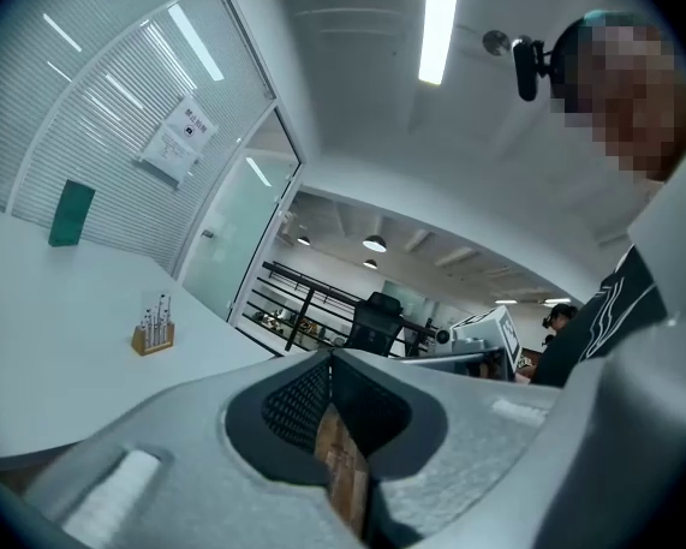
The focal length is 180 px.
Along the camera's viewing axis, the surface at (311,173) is 2.24 meters out.
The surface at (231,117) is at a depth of 0.90 meters.
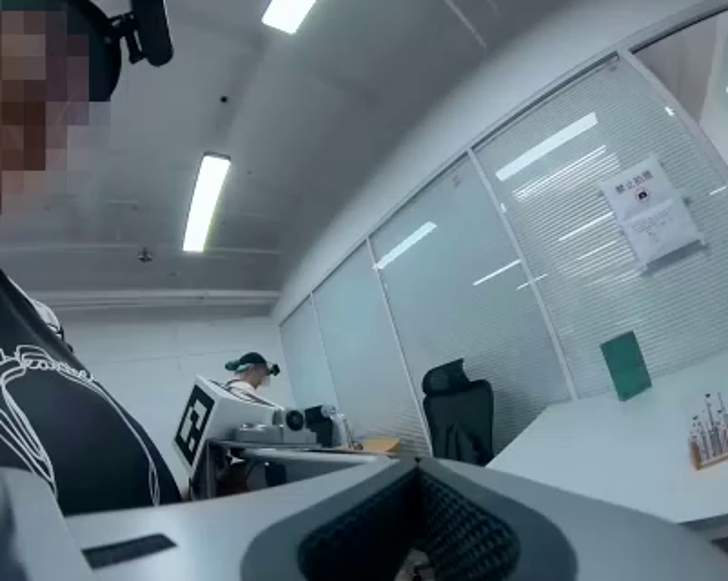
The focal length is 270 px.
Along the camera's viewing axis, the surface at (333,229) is 2.88 meters out.
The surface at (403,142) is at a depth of 2.16 meters.
